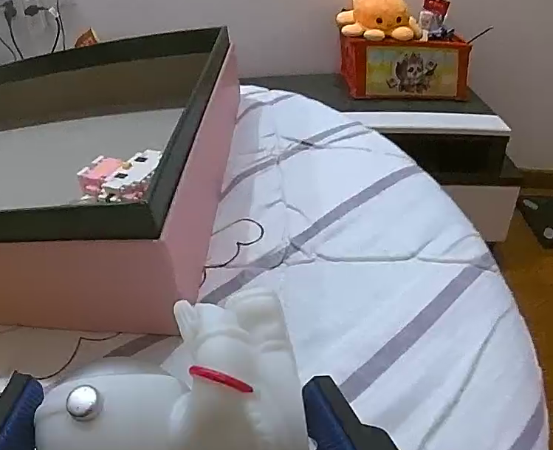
- Depth difference? the spot at pixel column 214, row 85 vs. the spot at pixel column 452, row 403. (in m)
- About 0.101 meters
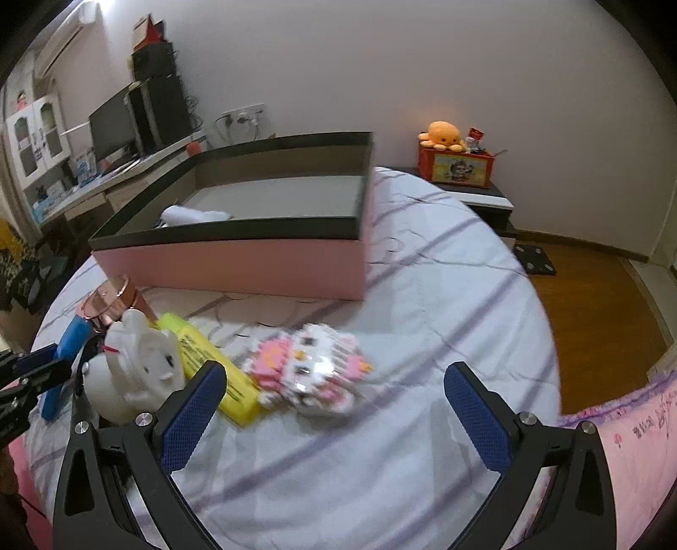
- Depth difference? the spot at pixel column 403, row 286 vs. the spot at pixel column 420, row 481. (in m)
- About 0.085 meters
